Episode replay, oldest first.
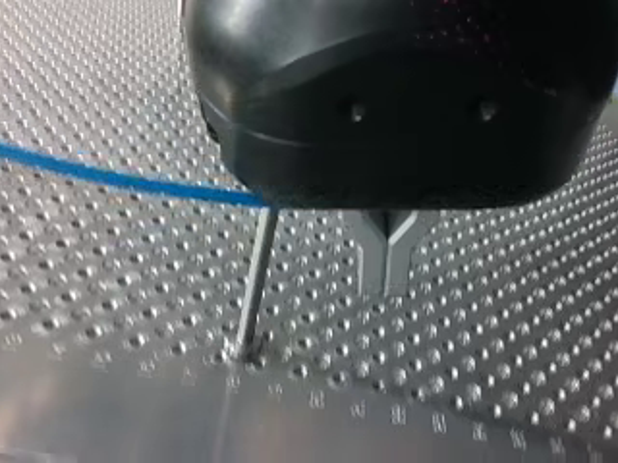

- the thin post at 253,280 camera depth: 27 cm.
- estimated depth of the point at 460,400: 29 cm.
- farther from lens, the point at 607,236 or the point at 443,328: The point at 607,236.
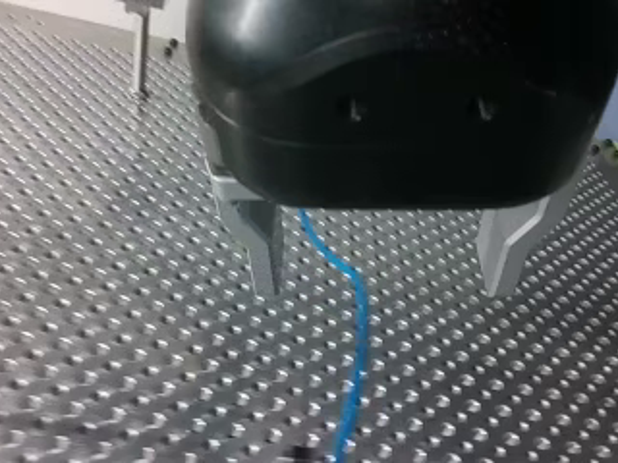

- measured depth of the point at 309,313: 39 cm.
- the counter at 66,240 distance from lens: 40 cm.
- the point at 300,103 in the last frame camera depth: 8 cm.
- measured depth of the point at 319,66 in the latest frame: 7 cm.
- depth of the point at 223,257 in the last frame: 41 cm.
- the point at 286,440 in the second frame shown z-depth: 31 cm.
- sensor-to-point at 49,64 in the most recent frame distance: 59 cm.
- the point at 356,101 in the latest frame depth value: 8 cm.
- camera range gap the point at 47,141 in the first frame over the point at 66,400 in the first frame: 17 cm.
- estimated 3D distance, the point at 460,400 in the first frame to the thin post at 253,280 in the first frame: 12 cm.
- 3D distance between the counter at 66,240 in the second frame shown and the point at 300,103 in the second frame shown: 36 cm.
